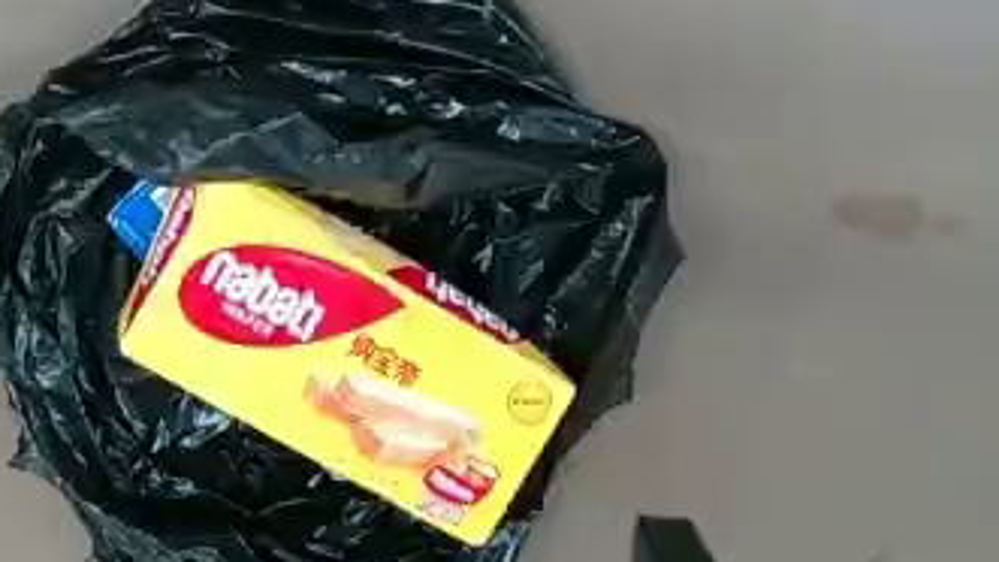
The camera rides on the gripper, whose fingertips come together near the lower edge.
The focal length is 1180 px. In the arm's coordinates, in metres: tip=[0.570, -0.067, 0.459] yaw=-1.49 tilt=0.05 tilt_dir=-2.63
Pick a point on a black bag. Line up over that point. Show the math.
Black bag: pixel (366, 77)
Where the gripper would land: (332, 142)
Offset right in the picture: about 0.015 m
Offset up in the picture: about 0.018 m
Picture right, in the arm's axes = (cos(yaw), sin(yaw)) = (cos(-1.49), sin(-1.49)) = (0.081, -0.997)
Picture up, in the arm's axes = (-sin(yaw), cos(yaw)) = (0.997, 0.081)
Move = offset right * picture right + offset up * picture up = 0.015 * (0.081, -0.997) + 0.018 * (0.997, 0.081) = (0.019, -0.013) m
Goal = tip + move = (0.570, -0.067) + (0.019, -0.013) = (0.589, -0.080) m
Length of the move = sqrt(0.019^2 + (-0.013)^2) = 0.023 m
Lined up before moving (within 0.02 m)? 0.023 >= 0.02, so no
